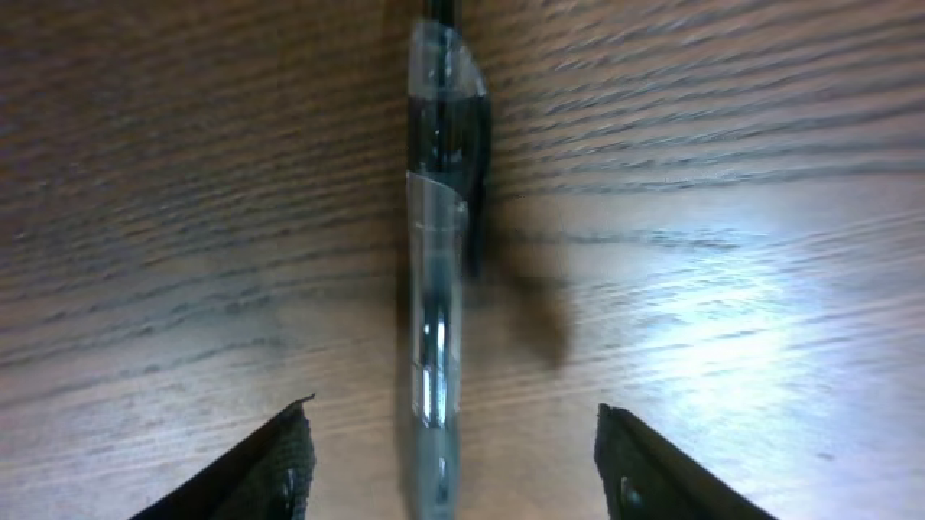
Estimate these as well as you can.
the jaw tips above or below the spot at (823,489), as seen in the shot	above
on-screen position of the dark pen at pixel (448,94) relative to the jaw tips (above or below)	above
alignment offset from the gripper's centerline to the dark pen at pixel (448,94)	left: 2mm, up: 63mm
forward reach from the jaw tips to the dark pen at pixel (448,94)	16mm
